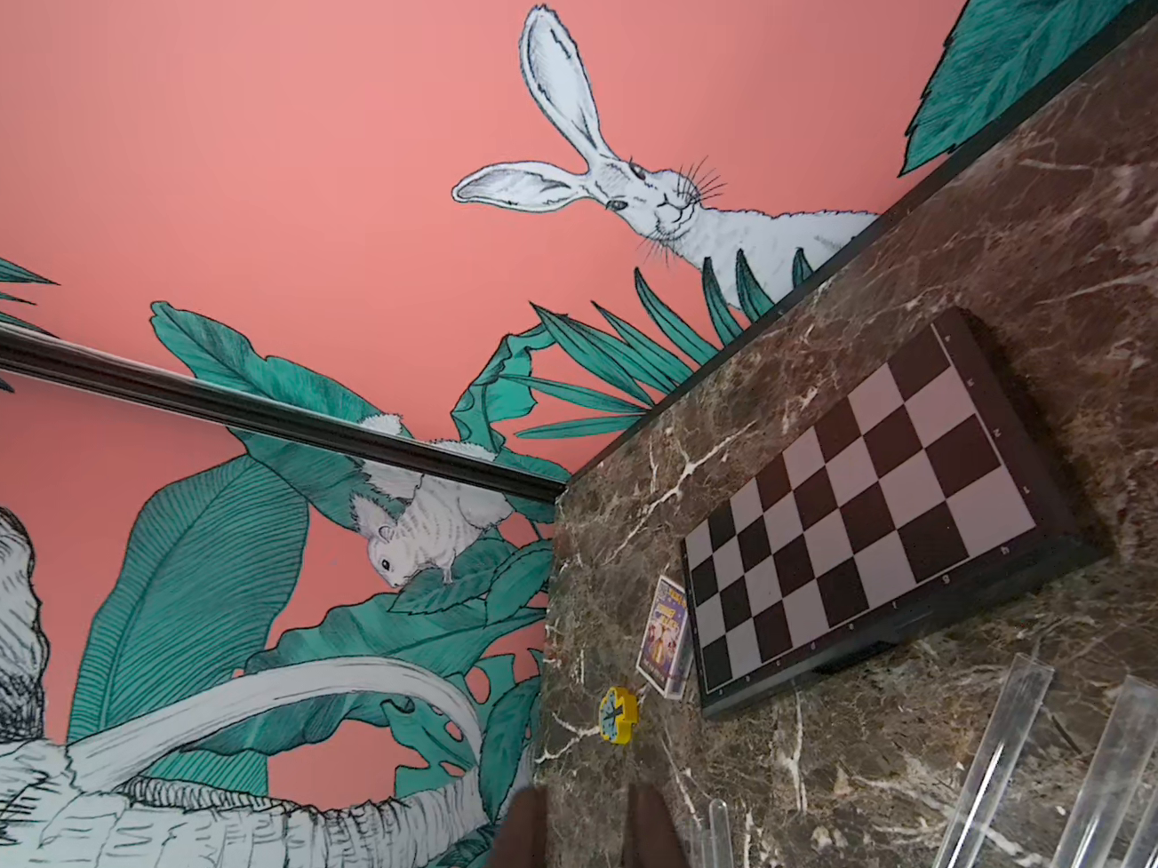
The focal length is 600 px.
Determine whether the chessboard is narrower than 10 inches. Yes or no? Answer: Yes.
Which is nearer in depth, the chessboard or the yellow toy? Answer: The chessboard.
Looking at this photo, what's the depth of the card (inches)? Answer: 21.2 inches.
